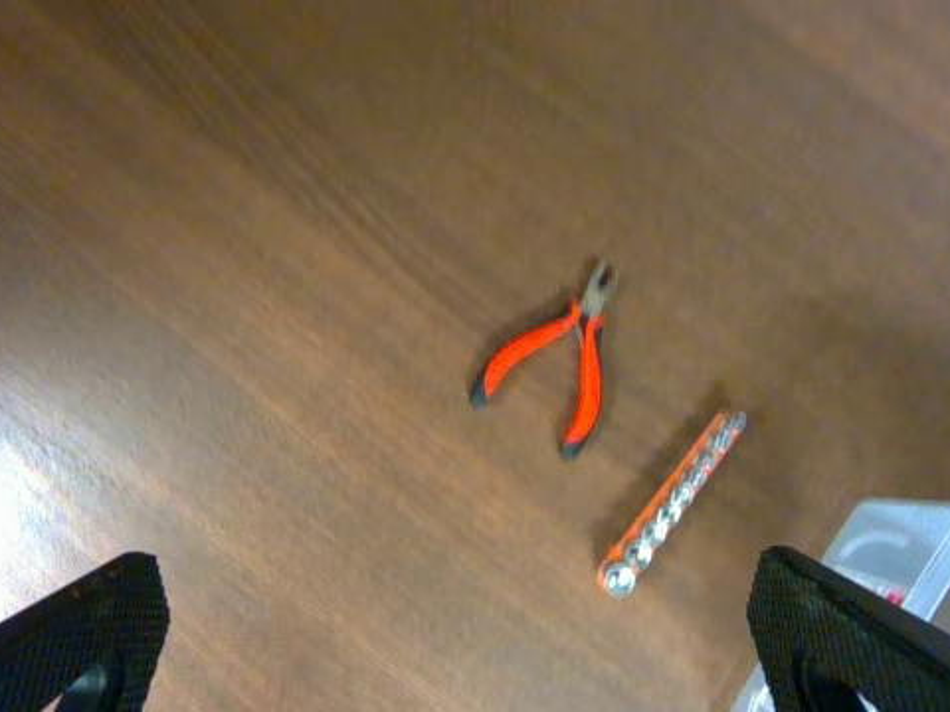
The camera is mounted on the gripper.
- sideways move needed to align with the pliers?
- 6.8 centimetres to the right
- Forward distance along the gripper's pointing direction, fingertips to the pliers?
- 27.2 centimetres
